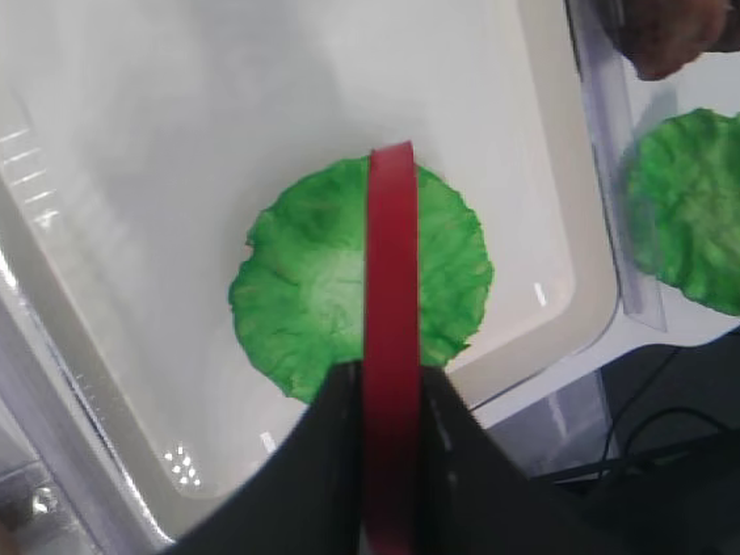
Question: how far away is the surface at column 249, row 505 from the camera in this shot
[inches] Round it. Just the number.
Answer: 3

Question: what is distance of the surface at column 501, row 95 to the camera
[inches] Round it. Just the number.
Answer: 12

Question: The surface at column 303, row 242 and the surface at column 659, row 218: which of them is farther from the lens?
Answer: surface at column 659, row 218

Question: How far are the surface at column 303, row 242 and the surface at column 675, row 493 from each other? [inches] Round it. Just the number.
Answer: 15

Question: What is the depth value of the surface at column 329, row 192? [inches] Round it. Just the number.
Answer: 11

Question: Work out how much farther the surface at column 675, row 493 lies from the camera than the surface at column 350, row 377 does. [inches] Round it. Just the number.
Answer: 15

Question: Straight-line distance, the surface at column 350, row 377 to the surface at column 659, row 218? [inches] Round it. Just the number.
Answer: 11

